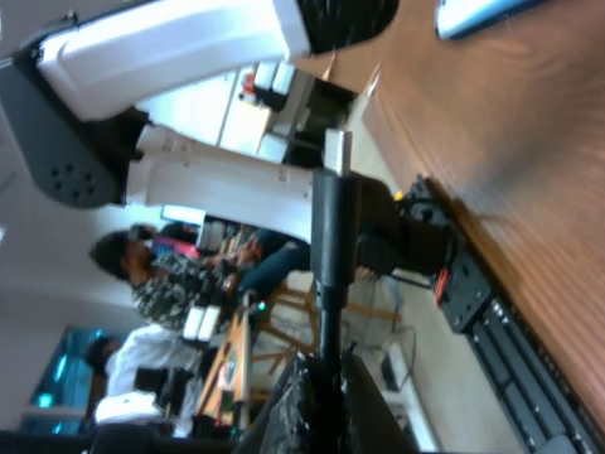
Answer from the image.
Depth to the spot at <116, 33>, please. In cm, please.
28.5
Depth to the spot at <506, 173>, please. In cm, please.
44.2
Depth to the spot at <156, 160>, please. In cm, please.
36.2
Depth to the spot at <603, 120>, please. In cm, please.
33.7
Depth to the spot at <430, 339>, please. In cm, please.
195.6
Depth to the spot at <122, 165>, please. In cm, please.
35.4
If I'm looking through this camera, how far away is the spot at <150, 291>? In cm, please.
317.1
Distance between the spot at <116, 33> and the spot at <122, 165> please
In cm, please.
10.8
